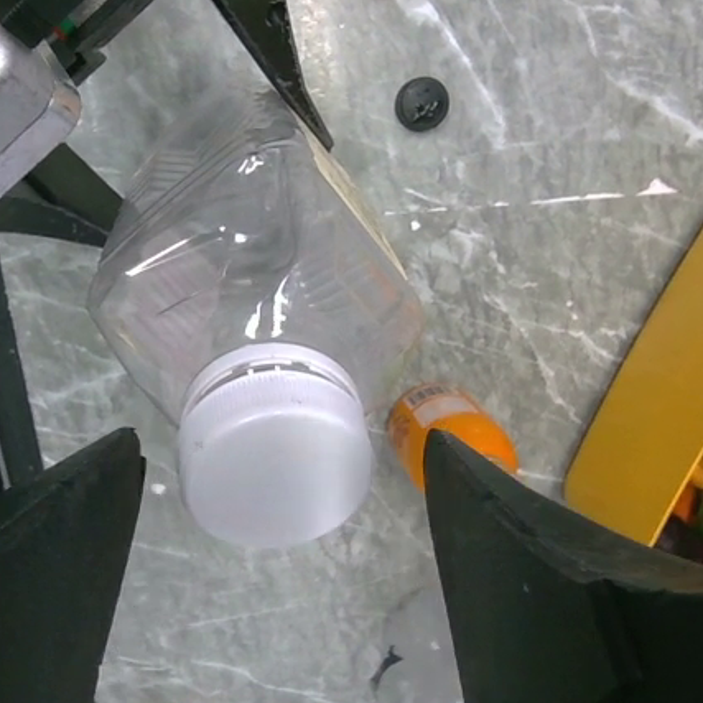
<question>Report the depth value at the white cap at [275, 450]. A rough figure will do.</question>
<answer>About 12cm from the camera.</answer>
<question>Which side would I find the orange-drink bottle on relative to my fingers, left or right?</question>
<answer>Right!</answer>
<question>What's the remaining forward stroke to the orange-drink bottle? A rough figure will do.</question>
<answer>16cm more.</answer>
